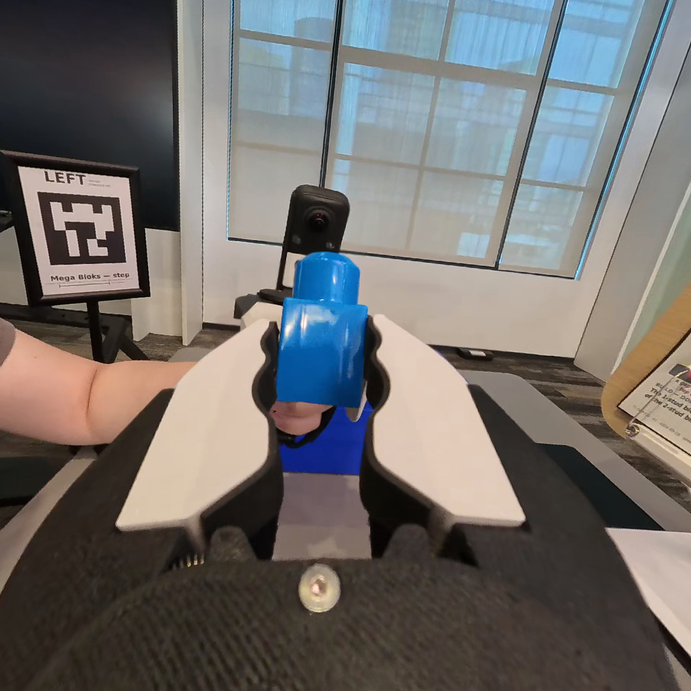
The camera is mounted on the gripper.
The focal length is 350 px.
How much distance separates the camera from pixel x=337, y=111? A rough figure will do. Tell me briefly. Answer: 2.6m from the camera.
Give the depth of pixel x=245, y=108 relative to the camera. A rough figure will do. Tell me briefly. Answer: Roughly 2.5m.
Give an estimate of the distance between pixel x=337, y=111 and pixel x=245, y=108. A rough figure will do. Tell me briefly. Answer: Just about 0.7m.
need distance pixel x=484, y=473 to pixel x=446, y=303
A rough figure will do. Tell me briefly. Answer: About 3.2m.
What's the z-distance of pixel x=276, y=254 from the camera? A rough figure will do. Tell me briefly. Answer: It's about 2.8m away.
